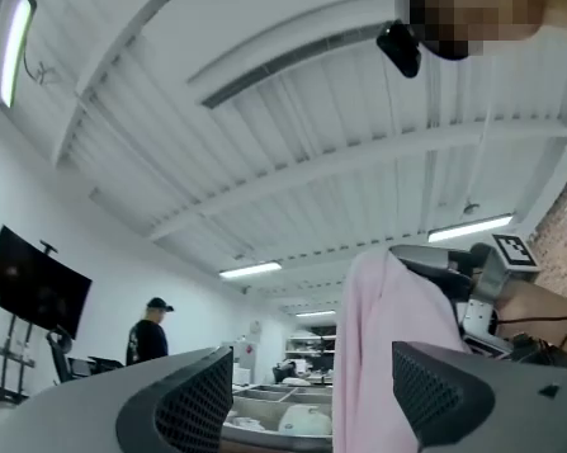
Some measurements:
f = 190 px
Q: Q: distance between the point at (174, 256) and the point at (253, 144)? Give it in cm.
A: 257.3cm
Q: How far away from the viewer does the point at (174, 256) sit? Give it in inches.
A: 128.3in
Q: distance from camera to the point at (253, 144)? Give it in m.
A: 1.767m
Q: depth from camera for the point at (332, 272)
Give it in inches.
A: 147.5in
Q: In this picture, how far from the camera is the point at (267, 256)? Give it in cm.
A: 345.5cm
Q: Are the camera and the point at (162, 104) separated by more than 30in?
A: yes
